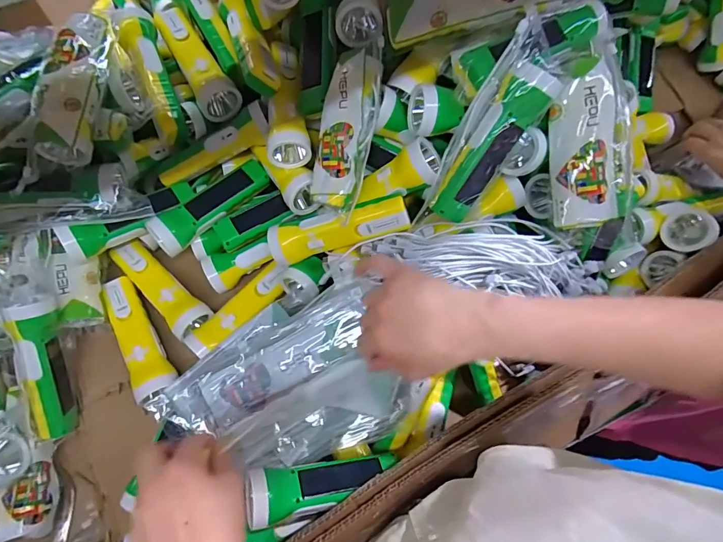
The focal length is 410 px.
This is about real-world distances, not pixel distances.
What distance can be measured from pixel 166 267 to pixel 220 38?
0.988 ft

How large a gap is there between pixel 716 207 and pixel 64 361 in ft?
2.799

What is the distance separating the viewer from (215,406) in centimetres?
46.1

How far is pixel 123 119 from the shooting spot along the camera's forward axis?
0.466 meters

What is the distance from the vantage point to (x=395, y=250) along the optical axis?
460mm

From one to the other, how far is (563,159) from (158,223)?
1.491 ft

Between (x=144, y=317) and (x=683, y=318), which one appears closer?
(x=683, y=318)

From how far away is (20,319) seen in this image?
409 mm

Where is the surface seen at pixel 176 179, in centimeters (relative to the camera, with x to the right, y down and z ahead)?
(-24.4, -12.1, 52.2)

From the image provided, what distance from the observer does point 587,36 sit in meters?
0.438

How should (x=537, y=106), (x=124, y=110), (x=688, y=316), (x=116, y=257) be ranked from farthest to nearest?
(x=116, y=257), (x=124, y=110), (x=537, y=106), (x=688, y=316)

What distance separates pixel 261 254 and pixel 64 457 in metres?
0.348

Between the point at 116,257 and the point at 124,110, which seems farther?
the point at 116,257

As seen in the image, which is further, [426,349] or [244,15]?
[244,15]

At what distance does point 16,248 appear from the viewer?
0.474m

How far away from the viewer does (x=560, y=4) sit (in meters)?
0.394

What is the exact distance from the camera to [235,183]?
529 millimetres

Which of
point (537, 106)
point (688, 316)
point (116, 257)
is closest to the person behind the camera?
point (688, 316)

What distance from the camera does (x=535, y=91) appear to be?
39.3cm

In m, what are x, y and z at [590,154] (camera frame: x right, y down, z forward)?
(0.231, -0.119, 0.429)

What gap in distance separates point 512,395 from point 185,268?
43.3 cm

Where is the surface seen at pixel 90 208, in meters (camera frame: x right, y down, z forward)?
(-0.306, -0.070, 0.440)

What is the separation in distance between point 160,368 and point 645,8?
78.5cm
